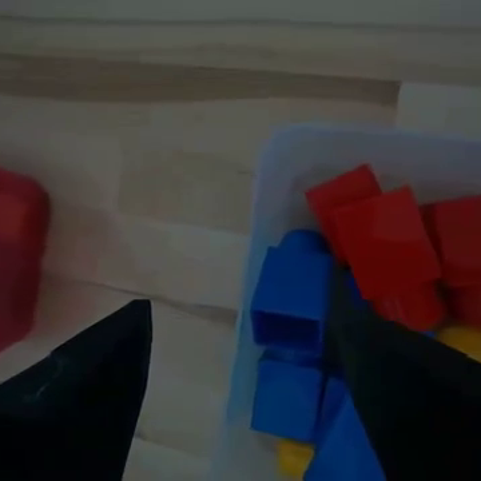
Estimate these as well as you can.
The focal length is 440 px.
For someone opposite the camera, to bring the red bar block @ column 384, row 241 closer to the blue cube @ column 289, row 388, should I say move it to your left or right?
Right.
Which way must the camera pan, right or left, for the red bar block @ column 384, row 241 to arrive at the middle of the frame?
Right.
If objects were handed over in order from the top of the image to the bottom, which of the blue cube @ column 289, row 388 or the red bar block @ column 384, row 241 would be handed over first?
The red bar block.
